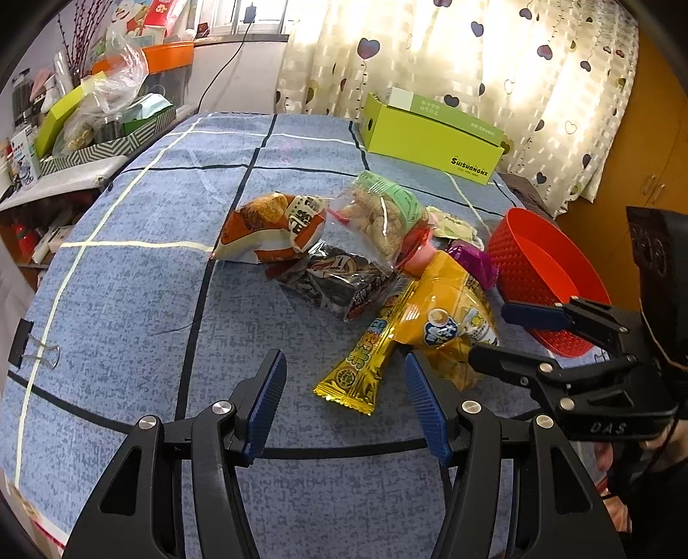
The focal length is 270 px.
Behind the surface at <224, 425>, at a greater camera distance, sits the surface at <411, 380>, by 36 millimeters.
The camera's distance to the surface at <361, 169> comes out to 360 millimeters.
Relative to the camera, the surface at <373, 114> sits at a depth of 401 millimeters.
